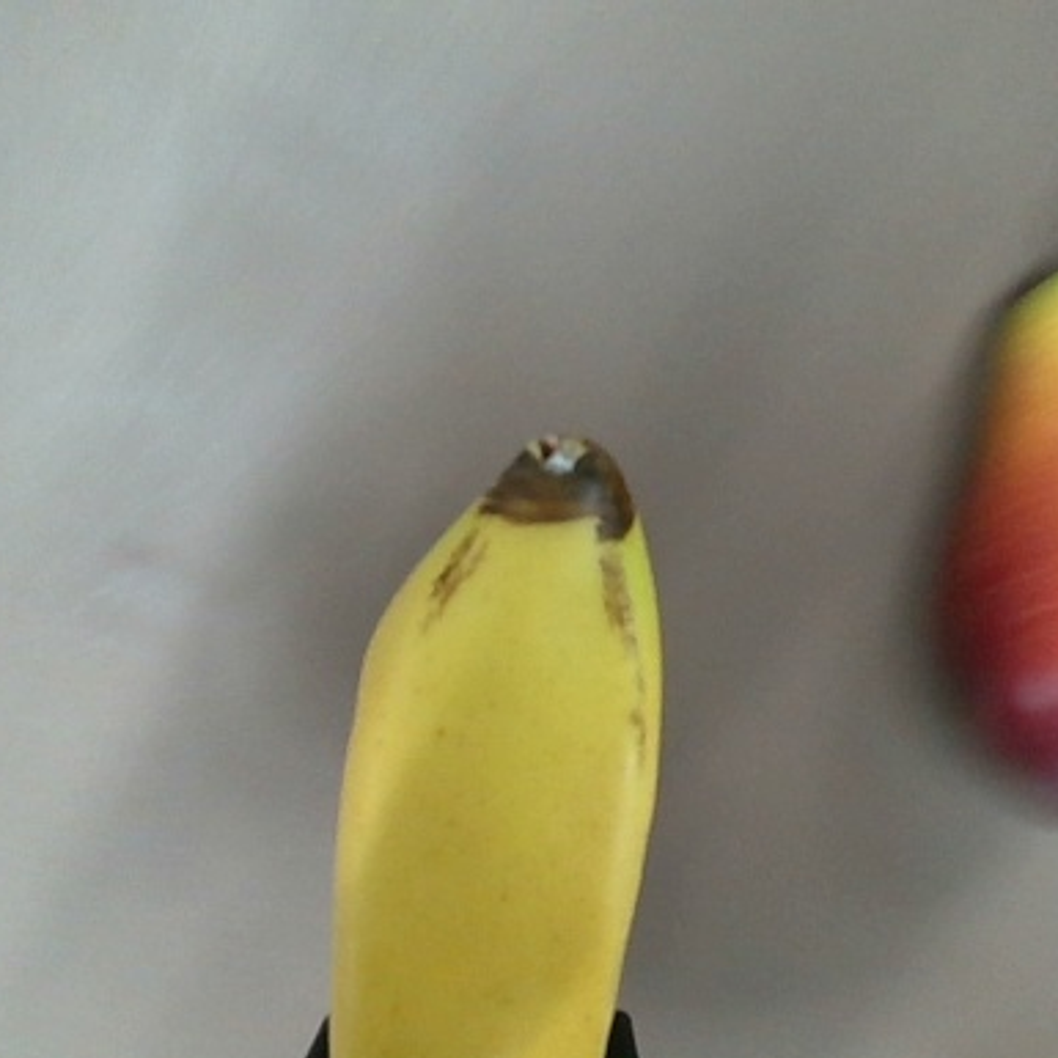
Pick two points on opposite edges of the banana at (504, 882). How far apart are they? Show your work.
Real size ~ 3.6 cm
Opposite edges: (337, 856), (633, 902)
Apparent size = sqrt((633 - 337)**2 + (902 - 856)**2) = 300 px
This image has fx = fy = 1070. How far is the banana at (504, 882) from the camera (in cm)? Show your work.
Distance from the camera = focal length * real size / apparent size = 1070 * 3.6 / 300 = 12.8 cm
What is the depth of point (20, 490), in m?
0.216
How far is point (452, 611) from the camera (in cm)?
12.4
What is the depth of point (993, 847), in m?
0.285
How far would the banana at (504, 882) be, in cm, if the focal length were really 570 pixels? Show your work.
Distance from the camera = focal length * real size / apparent size = 570 * 3.6 / 300 = 6.8 cm
